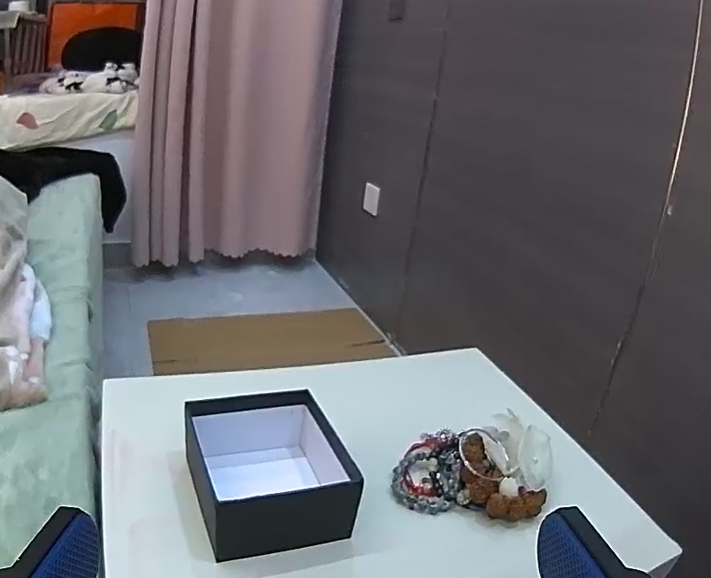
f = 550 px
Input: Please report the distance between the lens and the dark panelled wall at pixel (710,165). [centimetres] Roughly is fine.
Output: approx. 67 centimetres
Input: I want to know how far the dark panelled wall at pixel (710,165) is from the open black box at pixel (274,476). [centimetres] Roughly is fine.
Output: approx. 73 centimetres
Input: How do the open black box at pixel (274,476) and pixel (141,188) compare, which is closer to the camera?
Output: the open black box at pixel (274,476)
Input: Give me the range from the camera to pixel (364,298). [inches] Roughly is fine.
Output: approx. 70 inches
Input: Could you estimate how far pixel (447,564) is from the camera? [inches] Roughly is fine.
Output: approx. 14 inches
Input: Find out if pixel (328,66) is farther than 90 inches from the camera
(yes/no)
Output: no
